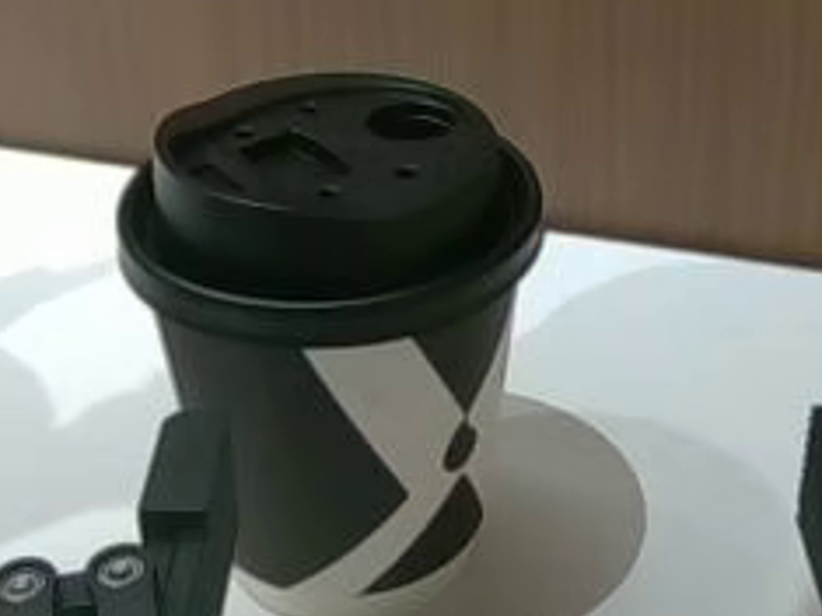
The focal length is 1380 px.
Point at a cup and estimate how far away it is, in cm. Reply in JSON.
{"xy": [330, 232], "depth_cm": 26.0}
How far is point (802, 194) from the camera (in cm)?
43.3
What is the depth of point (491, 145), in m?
0.290
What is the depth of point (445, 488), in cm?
29.6
